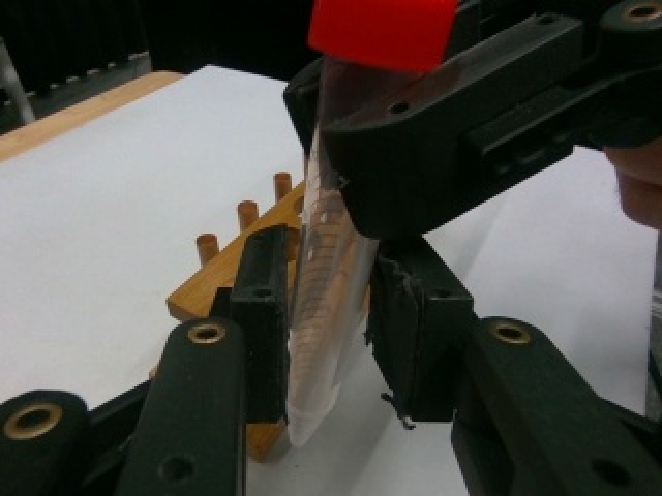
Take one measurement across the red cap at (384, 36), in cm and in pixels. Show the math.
Actual span ≈ 1.9 cm
Edge pixels: (309, 36), (447, 36)
Span in the image = 447 - 309 = 138 px
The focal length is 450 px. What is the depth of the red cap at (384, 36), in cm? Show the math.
Distance from the camera = focal length * actual span / span in the image = 450 * 1.9 / 138 = 6.2 cm
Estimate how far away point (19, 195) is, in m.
0.36
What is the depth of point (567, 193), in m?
0.35
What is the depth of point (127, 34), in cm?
231.9
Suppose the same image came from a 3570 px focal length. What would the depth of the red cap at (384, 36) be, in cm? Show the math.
Distance from the camera = focal length * actual span / span in the image = 3570 * 1.9 / 138 = 49.2 cm
